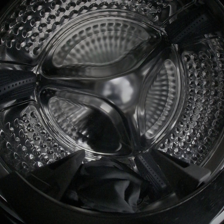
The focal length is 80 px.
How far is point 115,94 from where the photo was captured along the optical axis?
18.0 cm

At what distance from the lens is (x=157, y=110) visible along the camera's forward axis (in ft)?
0.776

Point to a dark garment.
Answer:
(108,187)

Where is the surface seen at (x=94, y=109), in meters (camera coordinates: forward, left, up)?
(0.206, 0.048, 0.006)

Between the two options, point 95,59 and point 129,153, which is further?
point 129,153

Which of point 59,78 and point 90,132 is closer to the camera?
point 59,78

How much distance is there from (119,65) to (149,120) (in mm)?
193

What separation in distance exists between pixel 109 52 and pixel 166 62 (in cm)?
18.0

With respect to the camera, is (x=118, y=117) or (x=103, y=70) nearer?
(x=103, y=70)

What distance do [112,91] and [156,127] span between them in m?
0.212

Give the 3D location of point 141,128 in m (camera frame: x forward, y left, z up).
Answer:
(0.231, -0.096, -0.053)

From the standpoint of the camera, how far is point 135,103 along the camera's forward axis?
192 millimetres

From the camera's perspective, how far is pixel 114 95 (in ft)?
0.595

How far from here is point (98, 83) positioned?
0.563ft

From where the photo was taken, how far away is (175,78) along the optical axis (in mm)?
198

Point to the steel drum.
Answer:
(204, 96)

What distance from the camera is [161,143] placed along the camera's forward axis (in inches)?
9.41

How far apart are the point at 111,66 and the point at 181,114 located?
28.0 cm

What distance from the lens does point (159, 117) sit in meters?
0.247
